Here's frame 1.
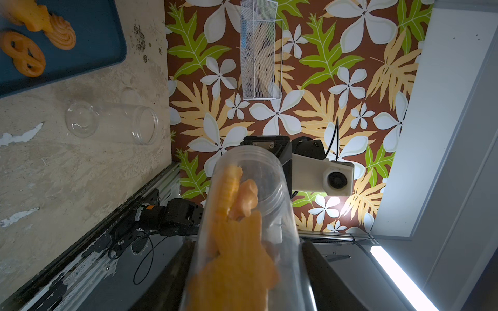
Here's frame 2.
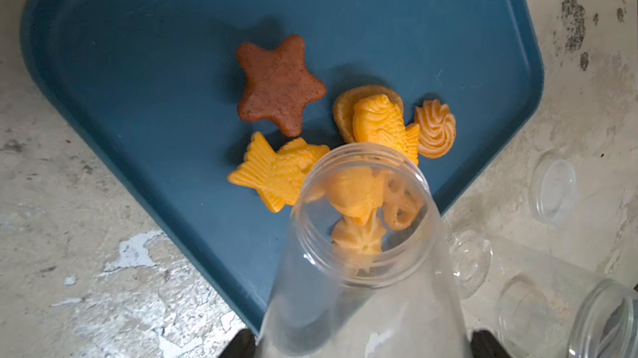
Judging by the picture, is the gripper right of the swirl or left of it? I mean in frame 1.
right

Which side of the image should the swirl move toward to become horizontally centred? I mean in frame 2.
left

